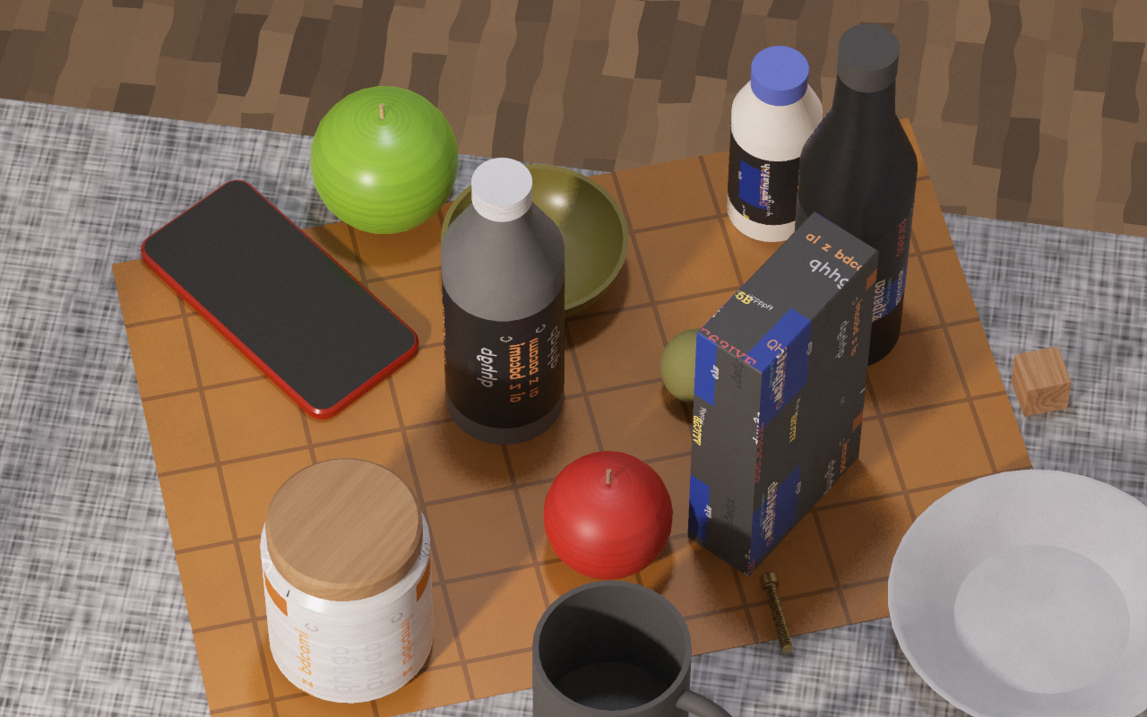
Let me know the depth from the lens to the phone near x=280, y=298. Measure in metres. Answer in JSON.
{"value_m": 2.40}
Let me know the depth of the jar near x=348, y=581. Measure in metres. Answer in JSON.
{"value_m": 2.18}
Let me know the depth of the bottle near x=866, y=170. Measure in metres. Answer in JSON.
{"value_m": 2.26}
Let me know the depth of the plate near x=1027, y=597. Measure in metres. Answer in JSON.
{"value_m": 2.30}
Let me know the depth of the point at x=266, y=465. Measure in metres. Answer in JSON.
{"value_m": 2.35}
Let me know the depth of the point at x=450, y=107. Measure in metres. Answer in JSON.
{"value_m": 3.36}
